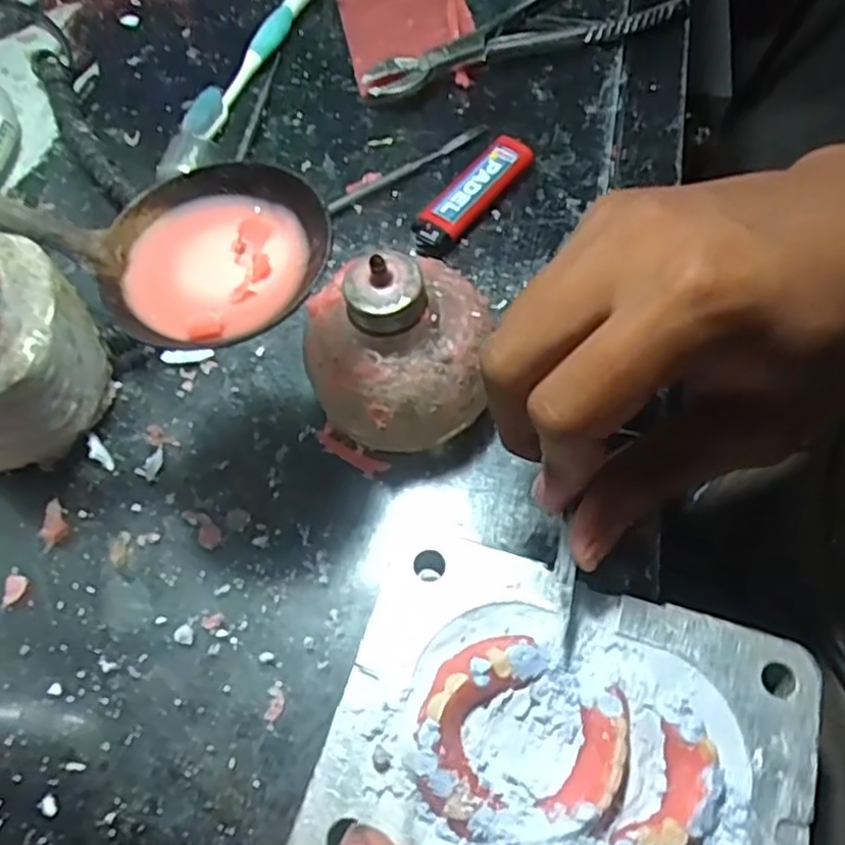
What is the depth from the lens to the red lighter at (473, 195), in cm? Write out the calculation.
Edge pixels: (521, 140), (416, 251)
Physical size across the view ≈ 7.6 cm
Apparent size = √((521 − 416)² + (251 − 140)²) = 153 px
Focal length ≈ 700 px
Depth = focal length × physical size ÷ apparent size = 700 × 7.6 ÷ 153 = 34.8 cm
